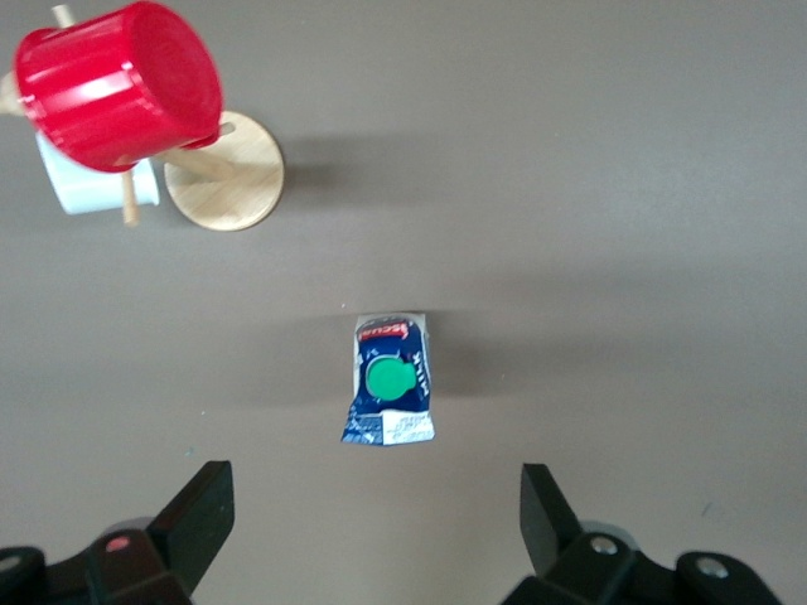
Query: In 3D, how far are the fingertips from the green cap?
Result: approx. 19.8 centimetres
